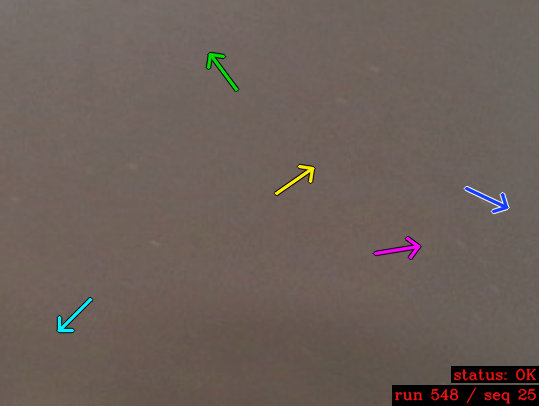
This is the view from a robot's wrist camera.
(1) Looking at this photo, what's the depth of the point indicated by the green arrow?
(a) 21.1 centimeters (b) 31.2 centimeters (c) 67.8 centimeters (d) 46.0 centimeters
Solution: d
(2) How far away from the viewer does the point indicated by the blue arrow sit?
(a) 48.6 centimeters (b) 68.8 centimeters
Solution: a
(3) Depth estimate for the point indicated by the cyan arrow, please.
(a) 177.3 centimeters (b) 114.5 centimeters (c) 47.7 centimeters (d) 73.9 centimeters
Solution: c
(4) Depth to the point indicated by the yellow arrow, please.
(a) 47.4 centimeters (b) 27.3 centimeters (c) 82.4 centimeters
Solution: a
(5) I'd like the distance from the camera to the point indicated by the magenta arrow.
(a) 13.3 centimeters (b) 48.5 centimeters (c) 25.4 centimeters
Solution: b
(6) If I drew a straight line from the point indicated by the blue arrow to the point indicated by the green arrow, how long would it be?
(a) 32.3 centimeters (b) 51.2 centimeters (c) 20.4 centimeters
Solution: c
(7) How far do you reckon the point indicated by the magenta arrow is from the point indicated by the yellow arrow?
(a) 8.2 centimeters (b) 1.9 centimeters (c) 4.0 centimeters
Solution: a
